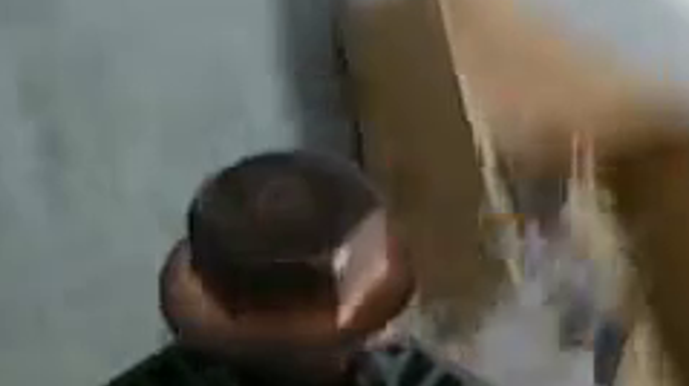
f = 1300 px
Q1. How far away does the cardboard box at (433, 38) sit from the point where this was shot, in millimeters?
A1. 381 mm.

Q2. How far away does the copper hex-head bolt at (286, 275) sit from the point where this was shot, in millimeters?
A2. 115 mm.

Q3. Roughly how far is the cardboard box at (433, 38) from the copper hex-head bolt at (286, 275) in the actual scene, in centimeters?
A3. 27.2 cm.

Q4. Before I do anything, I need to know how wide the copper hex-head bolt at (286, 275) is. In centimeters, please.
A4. 2.2 cm.

